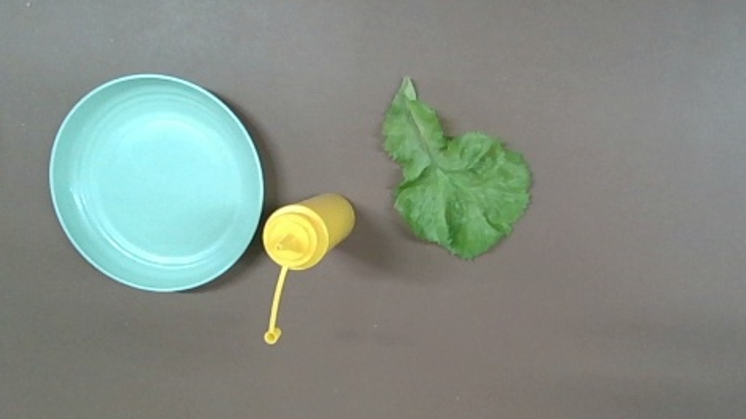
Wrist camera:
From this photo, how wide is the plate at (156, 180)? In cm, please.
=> I'd say 20 cm.
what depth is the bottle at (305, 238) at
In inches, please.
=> I'd say 17 in.
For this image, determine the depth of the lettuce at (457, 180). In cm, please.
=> Its depth is about 56 cm.
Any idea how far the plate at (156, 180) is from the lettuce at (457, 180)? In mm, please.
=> I'd say 284 mm.
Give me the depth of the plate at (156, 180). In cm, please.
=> Its depth is about 58 cm.
